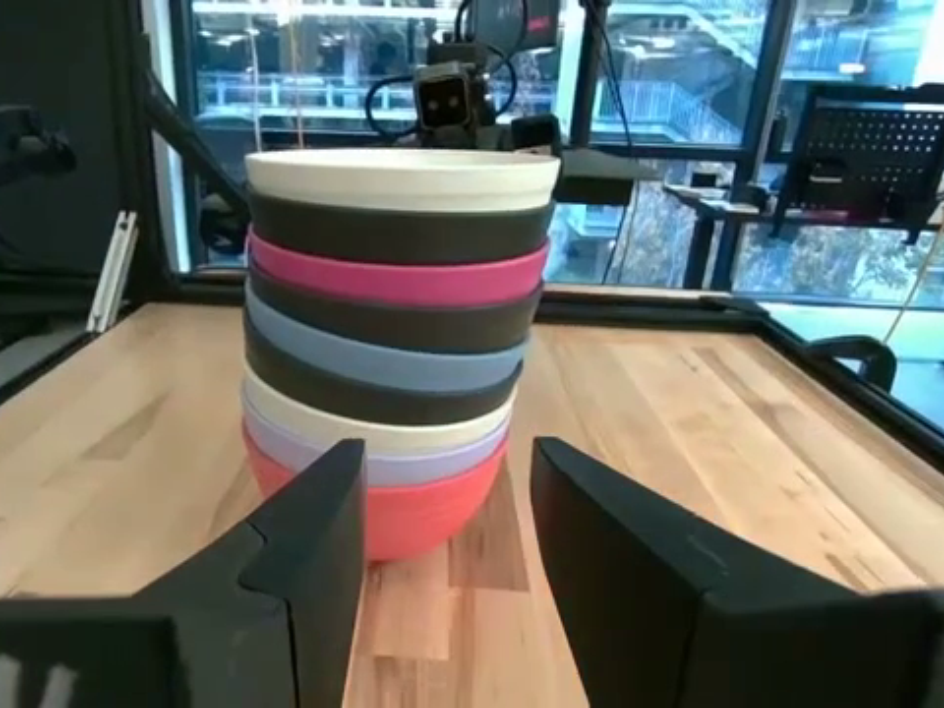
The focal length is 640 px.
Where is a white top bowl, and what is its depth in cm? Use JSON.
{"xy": [368, 177], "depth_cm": 24.5}
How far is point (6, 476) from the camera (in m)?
0.424
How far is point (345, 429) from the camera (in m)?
0.288
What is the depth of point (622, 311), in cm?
78.5
